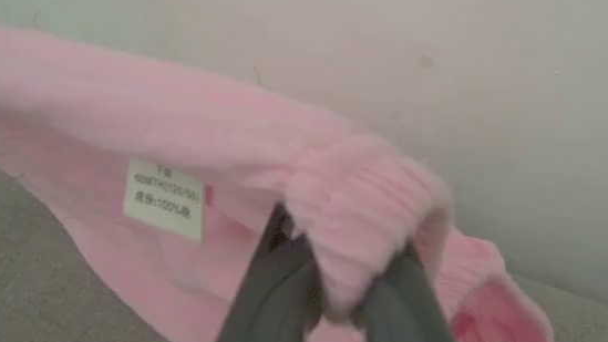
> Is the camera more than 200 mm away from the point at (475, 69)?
Yes.
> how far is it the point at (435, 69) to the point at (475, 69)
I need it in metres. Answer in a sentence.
The 3D distance between the point at (435, 69) and the point at (475, 69) comes to 0.025 m.
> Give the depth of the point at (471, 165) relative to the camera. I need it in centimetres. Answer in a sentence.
The point at (471, 165) is at a depth of 36.7 cm.
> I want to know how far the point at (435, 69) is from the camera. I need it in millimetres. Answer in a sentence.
The z-distance from the camera to the point at (435, 69) is 330 mm.
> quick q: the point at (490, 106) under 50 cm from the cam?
Yes.
